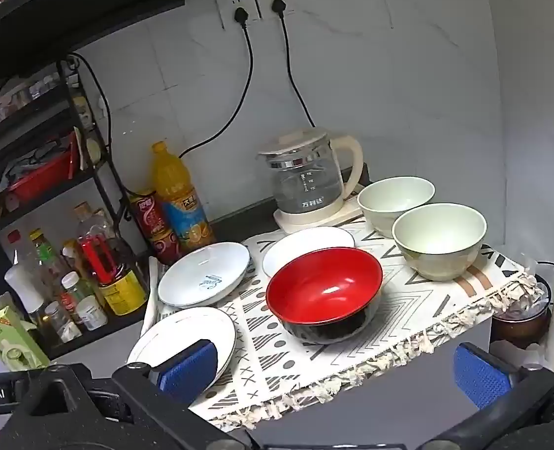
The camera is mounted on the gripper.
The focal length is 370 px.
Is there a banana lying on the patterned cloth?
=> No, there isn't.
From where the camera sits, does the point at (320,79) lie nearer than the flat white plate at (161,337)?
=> no
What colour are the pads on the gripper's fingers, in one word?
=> Blue
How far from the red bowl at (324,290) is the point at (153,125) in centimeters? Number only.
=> 52.8
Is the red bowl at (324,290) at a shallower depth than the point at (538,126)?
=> yes
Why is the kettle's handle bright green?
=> The kettle's handle is actually cream-coloured, not bright green.
